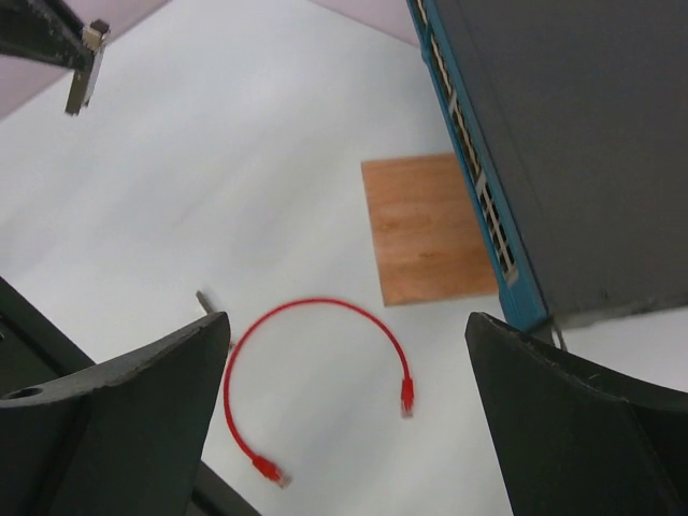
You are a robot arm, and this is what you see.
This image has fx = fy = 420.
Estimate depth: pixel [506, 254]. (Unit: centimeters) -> about 22.9 cm
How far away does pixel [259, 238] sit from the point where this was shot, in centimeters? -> about 57.5 cm
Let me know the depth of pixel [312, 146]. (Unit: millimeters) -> about 646 mm
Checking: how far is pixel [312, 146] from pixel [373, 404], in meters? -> about 0.388 m
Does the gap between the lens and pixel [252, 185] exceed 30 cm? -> yes
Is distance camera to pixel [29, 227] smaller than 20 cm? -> no
